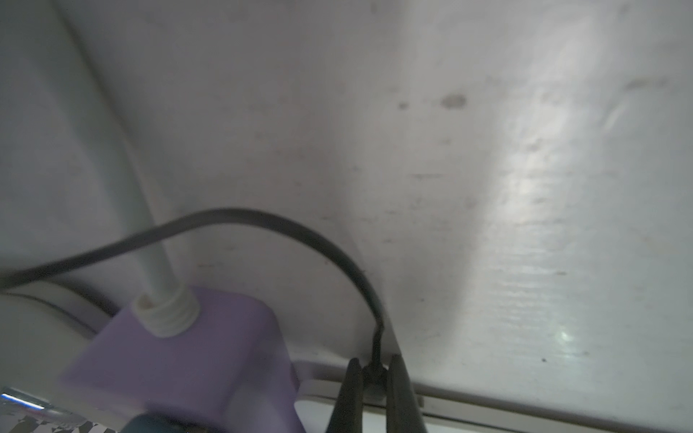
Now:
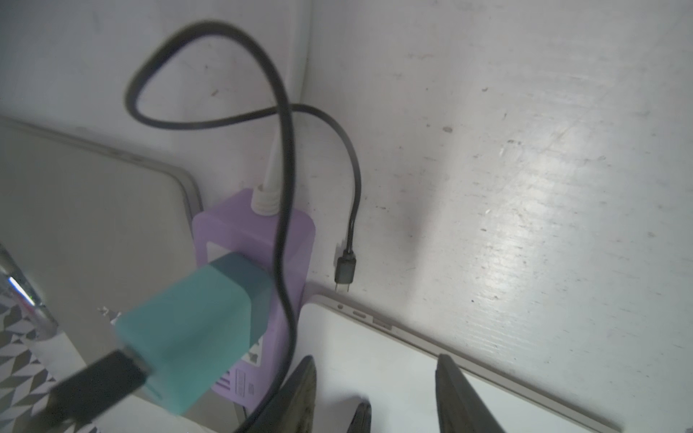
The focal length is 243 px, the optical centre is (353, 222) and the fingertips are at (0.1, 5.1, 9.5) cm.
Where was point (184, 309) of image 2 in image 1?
out of view
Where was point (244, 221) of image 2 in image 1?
[144, 359]
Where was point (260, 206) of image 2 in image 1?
[157, 326]
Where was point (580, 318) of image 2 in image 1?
out of view
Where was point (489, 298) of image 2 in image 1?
[573, 355]
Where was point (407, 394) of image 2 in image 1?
out of view
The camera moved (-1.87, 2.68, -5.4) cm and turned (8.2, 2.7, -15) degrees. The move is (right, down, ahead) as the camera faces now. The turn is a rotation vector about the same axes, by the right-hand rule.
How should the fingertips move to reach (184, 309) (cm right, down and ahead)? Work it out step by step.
Match in image 1: out of view, so can't triangulate
Depth ≈ 8.8 cm
Right of the camera ≈ -6.2 cm
Down from the camera ≈ 2.9 cm
Offset = (right, down, depth) − fingertips = (-6.2, 2.9, 8.8) − (0.1, 5.1, 9.5) = (-6.3, -2.2, -0.7) cm
Would the fingertips close on that exact spot? no
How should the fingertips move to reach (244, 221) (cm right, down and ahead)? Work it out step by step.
Match in image 1: (144, 359)
Lens distortion: small
Without the rotation = (144, 359) rotated by (-8.2, -2.7, 15) degrees = (67, 346)
Parallax in x = 67 − 244 = -177 px
Pixels from centre = 67 − 353 = -286 px
Depth = (focal length × move right − pixels from centre × move ahead) / parallax = (243 × (-1.87) − (-286) × (-5.4)) / (-177) = (-454.41 − 1544.4) / (-177) = -1998.81 / (-177) = 11.3 cm
Right of the camera = (x − centre x) × depth / focal length = (244 − 353) × 11.3 / 243 = -5.1 cm
Down from the camera = (y − centre y) × depth / focal length = (221 − 222) × 11.3 / 243 = 0.0 cm
Offset = (right, down, depth) − fingertips = (-5.1, 0.0, 11.3) − (0.1, 5.1, 9.5) = (-5.2, -5.1, 1.8) cm
Would the fingertips close on that exact spot? no
